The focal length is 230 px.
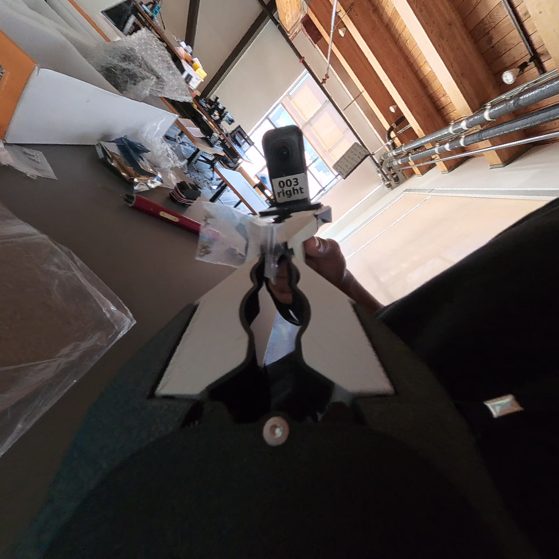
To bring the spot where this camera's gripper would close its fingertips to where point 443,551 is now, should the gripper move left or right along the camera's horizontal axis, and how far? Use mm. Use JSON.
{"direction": "right", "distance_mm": 26}

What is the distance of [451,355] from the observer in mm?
213

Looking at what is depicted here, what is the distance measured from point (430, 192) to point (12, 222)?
4865mm

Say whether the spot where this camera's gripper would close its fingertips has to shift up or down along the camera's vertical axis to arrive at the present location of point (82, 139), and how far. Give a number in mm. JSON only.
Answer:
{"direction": "up", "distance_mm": 174}

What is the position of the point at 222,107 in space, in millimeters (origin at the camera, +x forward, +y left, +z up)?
(3695, 897, 2713)

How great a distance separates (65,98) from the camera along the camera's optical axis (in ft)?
0.81

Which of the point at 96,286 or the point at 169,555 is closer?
the point at 169,555

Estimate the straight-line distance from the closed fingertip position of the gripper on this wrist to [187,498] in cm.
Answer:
12.4

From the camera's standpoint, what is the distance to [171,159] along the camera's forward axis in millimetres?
471

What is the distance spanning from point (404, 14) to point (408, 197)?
264.9 centimetres

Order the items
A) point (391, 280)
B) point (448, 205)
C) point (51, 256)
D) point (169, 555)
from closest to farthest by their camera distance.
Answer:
1. point (169, 555)
2. point (51, 256)
3. point (391, 280)
4. point (448, 205)

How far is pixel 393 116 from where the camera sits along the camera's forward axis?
4.51 metres

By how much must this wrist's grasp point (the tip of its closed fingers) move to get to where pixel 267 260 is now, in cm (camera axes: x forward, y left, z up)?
(0.3, 0.8, -0.2)

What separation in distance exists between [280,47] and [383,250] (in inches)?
192.76

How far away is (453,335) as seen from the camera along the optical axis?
21.9 cm

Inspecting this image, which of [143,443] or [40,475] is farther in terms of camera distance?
[40,475]

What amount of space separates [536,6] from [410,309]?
9.282 ft

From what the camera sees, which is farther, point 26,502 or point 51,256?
point 51,256

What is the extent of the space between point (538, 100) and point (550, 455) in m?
2.77

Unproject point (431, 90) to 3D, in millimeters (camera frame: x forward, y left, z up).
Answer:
(3506, -2278, 2818)

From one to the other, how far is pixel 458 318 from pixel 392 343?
19.6 cm

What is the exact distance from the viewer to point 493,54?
7.870 feet

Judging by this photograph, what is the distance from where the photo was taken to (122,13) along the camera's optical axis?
262.6 centimetres

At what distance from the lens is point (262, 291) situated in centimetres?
47.7

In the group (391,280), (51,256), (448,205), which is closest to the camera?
(51,256)

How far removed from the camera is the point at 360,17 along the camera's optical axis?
3396 mm

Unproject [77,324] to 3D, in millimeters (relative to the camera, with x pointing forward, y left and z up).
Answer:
(183, 158, -35)
